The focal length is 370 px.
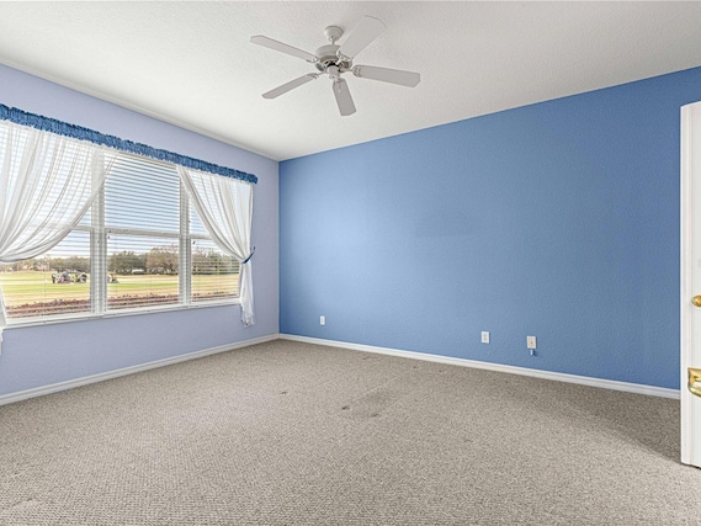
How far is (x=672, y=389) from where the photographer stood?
2985 millimetres

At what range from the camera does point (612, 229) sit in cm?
322

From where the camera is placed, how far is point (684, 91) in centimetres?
294

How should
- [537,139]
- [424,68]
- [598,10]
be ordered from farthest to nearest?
[537,139] → [424,68] → [598,10]

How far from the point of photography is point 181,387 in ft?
10.6

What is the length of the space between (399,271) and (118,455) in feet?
10.3

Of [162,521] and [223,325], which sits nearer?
[162,521]

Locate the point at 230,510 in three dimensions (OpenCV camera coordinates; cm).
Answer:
(-53, 110, 163)

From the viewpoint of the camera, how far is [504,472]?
1.93 m

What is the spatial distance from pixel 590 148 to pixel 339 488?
11.2 feet

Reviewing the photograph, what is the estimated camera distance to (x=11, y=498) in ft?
5.56

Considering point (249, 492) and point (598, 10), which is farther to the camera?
point (598, 10)

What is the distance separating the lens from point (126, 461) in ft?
6.62

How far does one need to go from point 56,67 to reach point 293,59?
6.13 feet

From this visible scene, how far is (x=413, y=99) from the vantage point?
3438 millimetres

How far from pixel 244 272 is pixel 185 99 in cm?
217

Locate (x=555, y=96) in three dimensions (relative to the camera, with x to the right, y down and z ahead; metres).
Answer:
(1.88, -1.53, 3.41)

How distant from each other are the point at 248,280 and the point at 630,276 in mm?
4076

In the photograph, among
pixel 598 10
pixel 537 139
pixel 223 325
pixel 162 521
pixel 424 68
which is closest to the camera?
pixel 162 521

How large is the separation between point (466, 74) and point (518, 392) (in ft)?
8.73

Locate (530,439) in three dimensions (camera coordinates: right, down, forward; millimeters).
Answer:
(1112, 1089, 2291)

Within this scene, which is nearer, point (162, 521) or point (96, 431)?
point (162, 521)

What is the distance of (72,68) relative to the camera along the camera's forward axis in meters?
2.87
